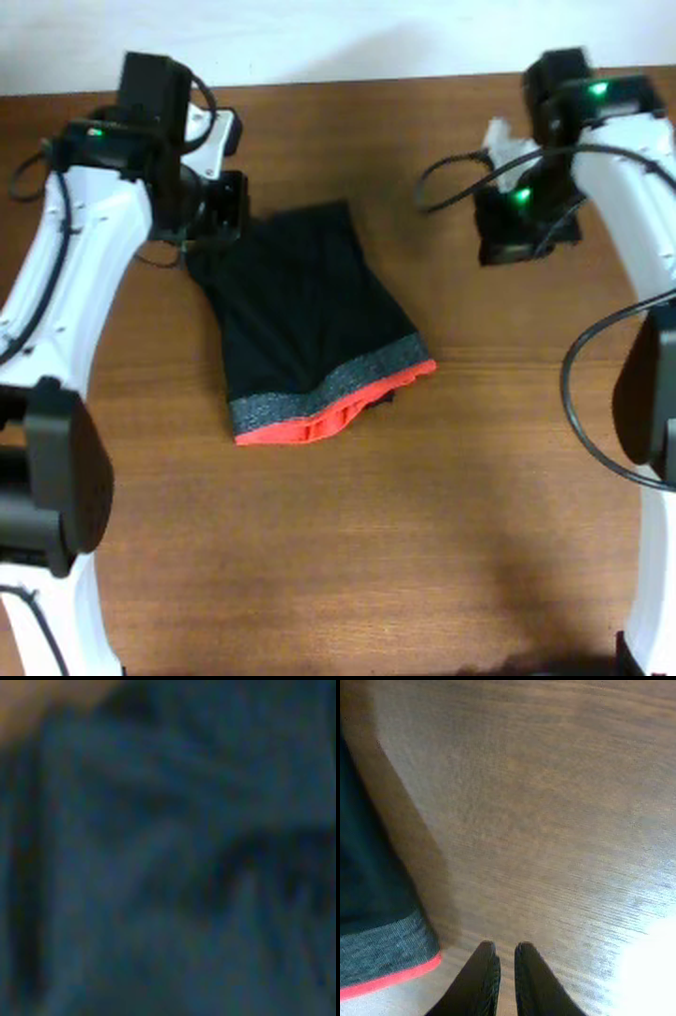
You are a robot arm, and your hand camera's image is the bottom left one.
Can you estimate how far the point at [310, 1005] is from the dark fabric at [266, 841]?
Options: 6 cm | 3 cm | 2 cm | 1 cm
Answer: 6 cm
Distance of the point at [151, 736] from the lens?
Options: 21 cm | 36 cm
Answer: 21 cm
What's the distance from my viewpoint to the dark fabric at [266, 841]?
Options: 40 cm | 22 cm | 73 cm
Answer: 22 cm
